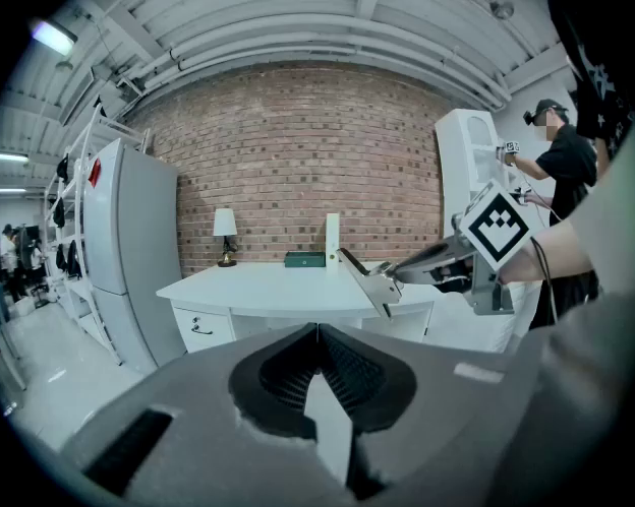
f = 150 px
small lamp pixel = [226, 227]
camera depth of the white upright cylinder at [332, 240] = 82 cm
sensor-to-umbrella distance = Not visible
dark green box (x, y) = [304, 259]
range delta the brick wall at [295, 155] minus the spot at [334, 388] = 88 cm
